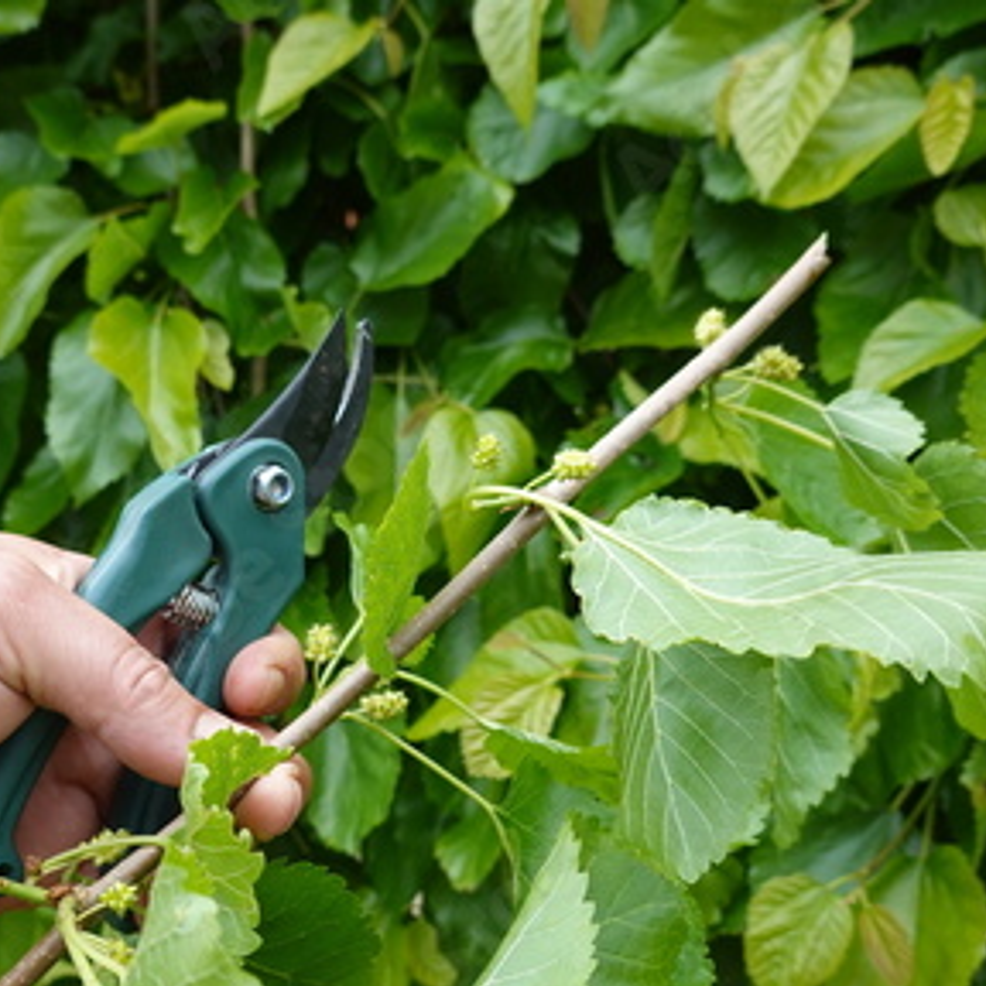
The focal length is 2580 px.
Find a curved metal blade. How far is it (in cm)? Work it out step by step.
Location: (320, 409)
Opposite edges: (306, 504), (361, 323)
Size in pixels = √((361 - 306)² + (504 - 323)²) = 189 px
Real size ≈ 5.4 cm
Depth = focal length · real size / size in pixels = 2580 · 5.4 / 189 = 73.7 cm
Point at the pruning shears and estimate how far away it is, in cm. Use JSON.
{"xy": [193, 580], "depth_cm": 73.5}
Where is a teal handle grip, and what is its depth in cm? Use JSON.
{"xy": [29, 748], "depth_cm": 74.7}
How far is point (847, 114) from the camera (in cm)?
87.0
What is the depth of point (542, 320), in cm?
96.6
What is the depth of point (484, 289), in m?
0.98
